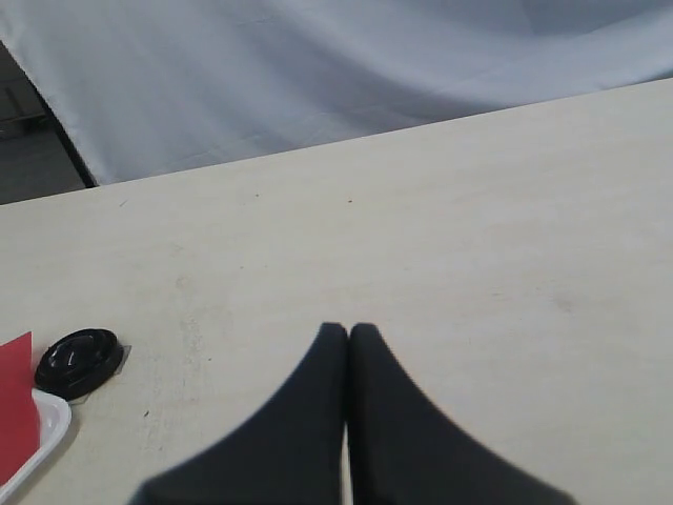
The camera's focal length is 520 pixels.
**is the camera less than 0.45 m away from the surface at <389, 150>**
no

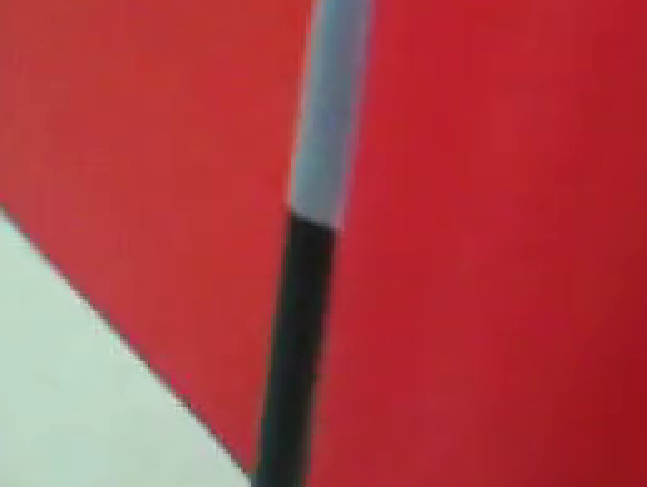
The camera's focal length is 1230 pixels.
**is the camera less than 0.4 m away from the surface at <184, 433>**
yes

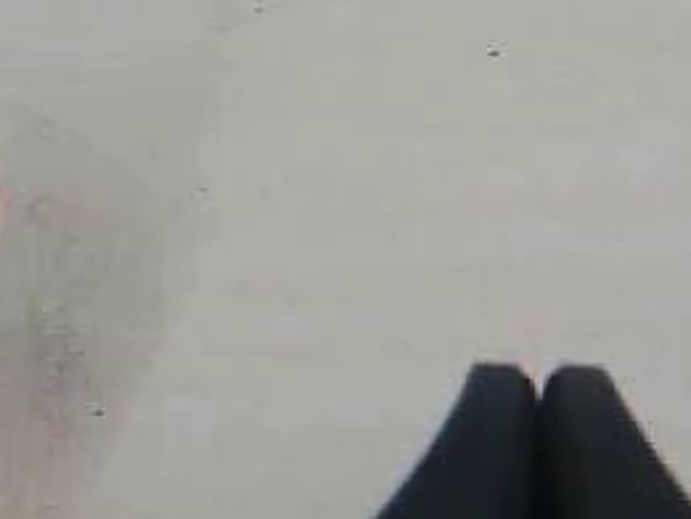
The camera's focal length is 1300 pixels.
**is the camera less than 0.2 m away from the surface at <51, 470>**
no

